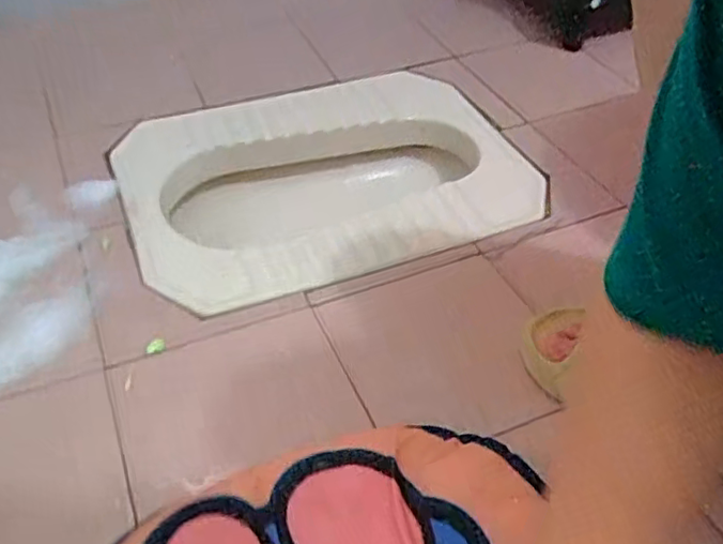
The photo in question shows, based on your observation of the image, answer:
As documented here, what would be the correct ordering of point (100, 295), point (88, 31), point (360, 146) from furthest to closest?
1. point (360, 146)
2. point (88, 31)
3. point (100, 295)

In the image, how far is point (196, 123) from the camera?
897 mm

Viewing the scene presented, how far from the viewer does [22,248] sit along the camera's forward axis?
685mm

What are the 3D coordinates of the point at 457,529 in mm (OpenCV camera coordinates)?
(69, 186, 478)

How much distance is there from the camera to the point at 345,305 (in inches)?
26.37

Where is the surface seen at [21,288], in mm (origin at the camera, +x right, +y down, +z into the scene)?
(-340, 17, 660)

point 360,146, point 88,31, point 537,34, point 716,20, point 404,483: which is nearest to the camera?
point 716,20

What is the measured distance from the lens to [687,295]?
12.85 inches

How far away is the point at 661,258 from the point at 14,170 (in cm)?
77.6

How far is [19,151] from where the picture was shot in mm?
834

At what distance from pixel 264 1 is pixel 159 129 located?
0.26 meters

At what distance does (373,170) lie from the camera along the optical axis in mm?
956

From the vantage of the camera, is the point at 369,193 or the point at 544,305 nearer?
the point at 544,305

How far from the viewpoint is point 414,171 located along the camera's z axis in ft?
3.18

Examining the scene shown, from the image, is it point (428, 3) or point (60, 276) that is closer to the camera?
point (60, 276)

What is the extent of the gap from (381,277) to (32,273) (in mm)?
357

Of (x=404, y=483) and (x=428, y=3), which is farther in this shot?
(x=428, y=3)

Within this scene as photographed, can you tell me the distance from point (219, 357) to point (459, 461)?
0.801ft

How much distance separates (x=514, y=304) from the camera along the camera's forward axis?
0.68m

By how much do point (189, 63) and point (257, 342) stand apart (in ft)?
1.22

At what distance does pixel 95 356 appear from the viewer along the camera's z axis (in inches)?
23.73

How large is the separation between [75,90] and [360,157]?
0.39 m

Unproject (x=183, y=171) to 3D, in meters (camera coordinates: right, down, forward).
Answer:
(-0.228, -0.128, 0.842)
